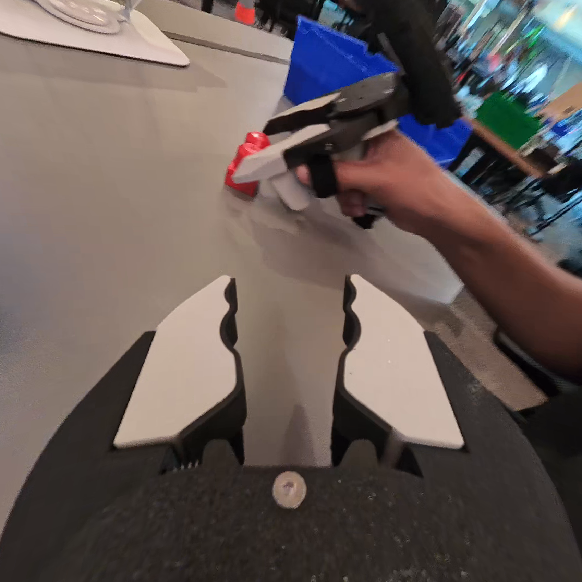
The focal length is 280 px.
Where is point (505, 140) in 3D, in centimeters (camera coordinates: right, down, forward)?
(107.9, -75.6, 140.0)

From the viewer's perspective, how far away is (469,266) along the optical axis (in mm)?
269

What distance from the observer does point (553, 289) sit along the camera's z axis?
0.849 feet

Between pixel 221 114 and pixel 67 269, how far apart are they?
0.302 m

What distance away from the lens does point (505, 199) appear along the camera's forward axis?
2416mm

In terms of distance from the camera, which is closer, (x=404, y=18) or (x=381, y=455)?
(x=381, y=455)

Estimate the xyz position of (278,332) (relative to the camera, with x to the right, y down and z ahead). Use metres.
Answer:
(-0.009, 0.032, 0.205)

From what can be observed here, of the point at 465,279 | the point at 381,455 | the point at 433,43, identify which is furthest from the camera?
the point at 465,279

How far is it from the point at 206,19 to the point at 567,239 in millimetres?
5012

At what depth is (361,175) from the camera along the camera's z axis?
0.770 ft

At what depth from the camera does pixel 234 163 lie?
0.277m

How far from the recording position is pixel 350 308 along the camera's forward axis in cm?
10.1

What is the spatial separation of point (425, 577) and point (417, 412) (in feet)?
0.102

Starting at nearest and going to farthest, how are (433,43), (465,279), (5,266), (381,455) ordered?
(381,455), (5,266), (433,43), (465,279)

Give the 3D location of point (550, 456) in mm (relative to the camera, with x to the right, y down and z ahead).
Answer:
(224, 143, 233)

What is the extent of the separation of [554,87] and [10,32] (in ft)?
21.514

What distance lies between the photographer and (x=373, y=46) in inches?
117.55

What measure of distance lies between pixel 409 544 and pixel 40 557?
2.31 inches

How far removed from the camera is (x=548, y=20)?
442.8 centimetres

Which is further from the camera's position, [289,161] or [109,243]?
[289,161]

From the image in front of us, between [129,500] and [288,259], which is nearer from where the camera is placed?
[129,500]

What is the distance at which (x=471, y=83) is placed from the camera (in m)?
4.414

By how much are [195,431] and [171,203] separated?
0.222 meters
